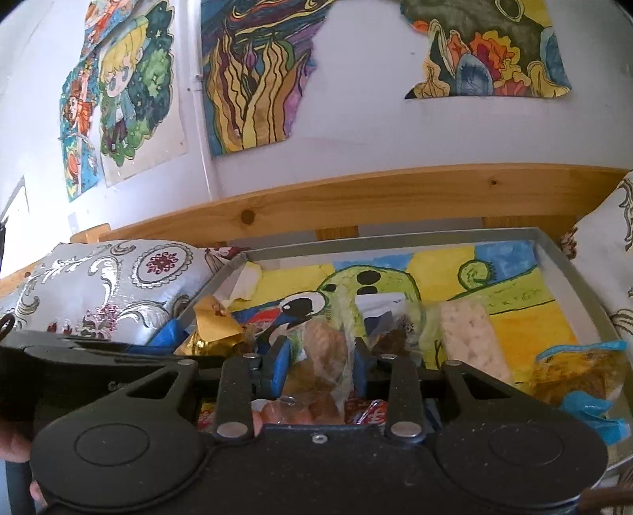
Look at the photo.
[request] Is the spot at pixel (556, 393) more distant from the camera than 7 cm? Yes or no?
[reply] yes
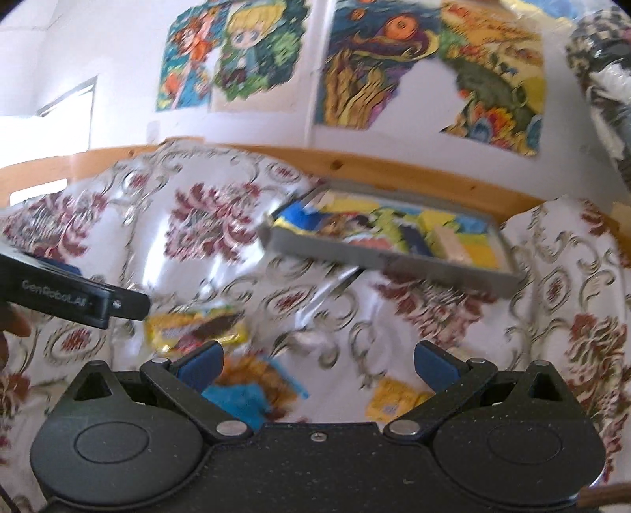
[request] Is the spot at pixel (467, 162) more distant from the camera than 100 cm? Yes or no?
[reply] no
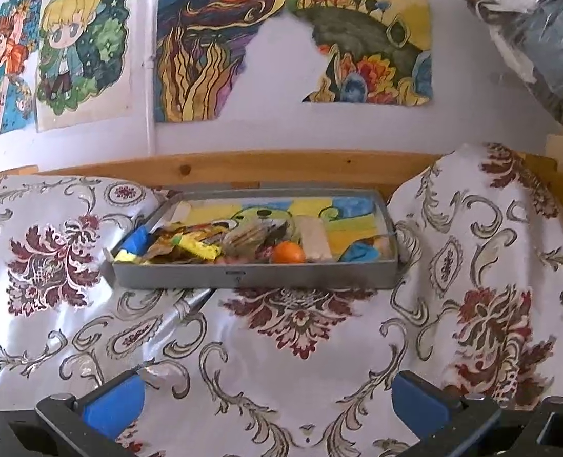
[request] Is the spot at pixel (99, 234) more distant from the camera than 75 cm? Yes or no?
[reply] no
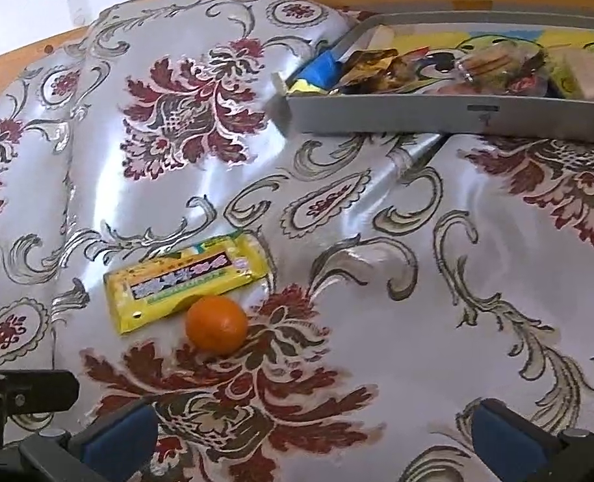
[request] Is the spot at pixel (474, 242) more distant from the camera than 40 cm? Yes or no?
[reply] no
